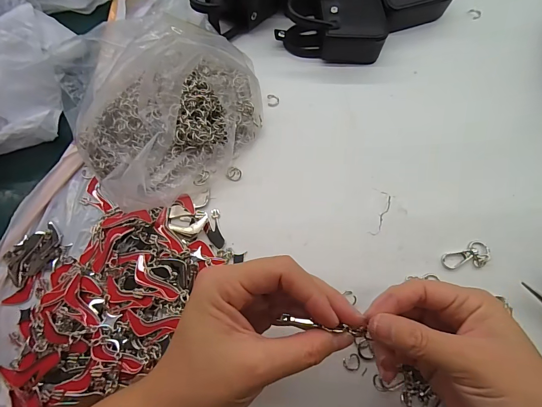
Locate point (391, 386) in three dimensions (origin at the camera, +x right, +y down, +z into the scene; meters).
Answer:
(0.090, 0.136, 0.237)

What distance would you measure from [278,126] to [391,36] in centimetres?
16.5

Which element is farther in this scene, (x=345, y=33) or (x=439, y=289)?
(x=345, y=33)

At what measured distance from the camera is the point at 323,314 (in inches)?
6.79

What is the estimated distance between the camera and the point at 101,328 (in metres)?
0.249

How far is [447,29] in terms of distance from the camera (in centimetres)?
34.9

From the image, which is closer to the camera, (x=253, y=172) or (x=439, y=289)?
(x=439, y=289)

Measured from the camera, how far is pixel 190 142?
28.9cm

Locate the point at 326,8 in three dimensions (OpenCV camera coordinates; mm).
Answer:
(55, -193, 315)

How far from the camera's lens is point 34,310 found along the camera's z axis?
26.0 centimetres

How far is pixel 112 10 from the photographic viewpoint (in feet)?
1.160

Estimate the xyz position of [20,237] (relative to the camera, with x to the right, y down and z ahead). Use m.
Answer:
(-0.221, 0.030, 0.280)

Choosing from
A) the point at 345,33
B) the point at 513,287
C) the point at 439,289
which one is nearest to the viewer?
the point at 439,289

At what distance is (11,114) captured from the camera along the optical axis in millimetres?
301

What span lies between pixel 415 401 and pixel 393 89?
27.5 cm

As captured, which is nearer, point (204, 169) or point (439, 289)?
point (439, 289)

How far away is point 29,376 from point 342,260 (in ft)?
0.854

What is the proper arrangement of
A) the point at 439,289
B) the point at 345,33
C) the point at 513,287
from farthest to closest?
the point at 345,33
the point at 513,287
the point at 439,289

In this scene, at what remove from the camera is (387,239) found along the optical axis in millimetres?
274

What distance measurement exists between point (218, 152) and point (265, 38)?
0.147 meters

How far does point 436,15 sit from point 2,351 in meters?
0.503

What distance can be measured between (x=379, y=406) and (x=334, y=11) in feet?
1.140

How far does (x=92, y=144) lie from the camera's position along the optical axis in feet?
0.932
